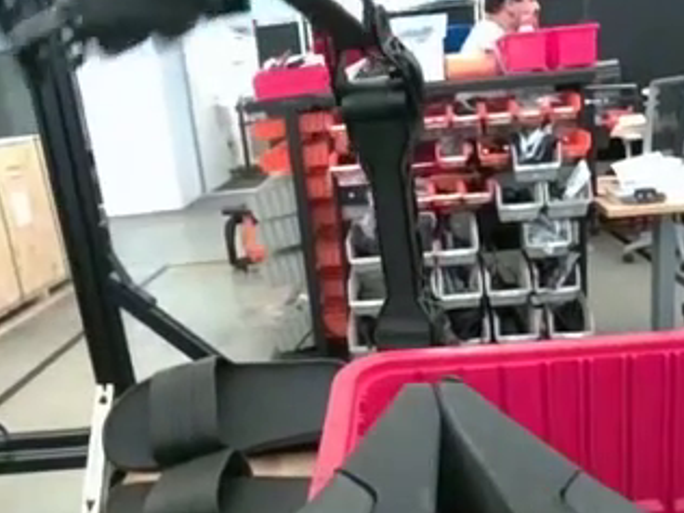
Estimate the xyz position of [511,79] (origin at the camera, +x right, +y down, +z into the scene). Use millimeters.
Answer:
(539, -559, 2239)

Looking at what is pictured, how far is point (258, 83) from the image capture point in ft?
8.98

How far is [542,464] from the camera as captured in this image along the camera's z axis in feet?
0.24

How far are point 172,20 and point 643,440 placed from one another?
1.459 ft

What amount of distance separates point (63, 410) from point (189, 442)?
2415mm

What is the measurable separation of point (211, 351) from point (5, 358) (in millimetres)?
3147

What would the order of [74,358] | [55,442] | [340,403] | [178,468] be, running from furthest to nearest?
[74,358]
[55,442]
[178,468]
[340,403]

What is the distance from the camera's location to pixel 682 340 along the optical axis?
1.691ft

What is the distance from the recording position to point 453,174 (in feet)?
7.56

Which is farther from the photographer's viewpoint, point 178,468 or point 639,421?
point 178,468

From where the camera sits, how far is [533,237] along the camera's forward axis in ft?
7.48

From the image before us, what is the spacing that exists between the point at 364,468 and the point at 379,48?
25.64 inches

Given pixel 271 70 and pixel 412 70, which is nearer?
pixel 412 70

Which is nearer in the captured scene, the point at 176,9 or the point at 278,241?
the point at 176,9

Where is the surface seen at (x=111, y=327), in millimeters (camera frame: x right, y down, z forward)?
(-254, 80, 780)

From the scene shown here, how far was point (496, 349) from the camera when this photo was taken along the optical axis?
534mm

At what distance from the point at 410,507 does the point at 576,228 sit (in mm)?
2332

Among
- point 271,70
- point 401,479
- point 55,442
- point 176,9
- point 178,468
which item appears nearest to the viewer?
point 401,479

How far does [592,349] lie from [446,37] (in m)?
2.13

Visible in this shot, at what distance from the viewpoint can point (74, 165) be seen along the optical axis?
2.421 feet

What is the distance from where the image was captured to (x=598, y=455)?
534mm

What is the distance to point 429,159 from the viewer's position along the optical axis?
2337 mm

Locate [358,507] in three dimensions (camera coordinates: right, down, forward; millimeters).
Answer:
(2, 23, 64)
